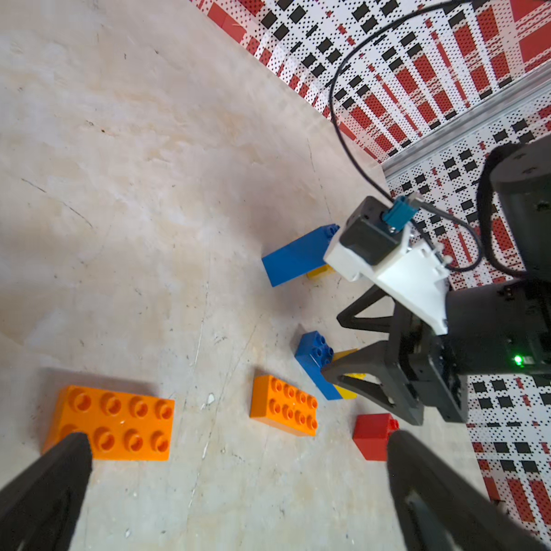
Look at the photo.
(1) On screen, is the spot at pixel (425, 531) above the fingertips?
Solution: No
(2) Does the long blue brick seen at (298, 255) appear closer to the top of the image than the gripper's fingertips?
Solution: Yes
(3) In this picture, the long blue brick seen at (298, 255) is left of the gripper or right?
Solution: Right
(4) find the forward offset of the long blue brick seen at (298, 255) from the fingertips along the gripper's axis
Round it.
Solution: 0.21m
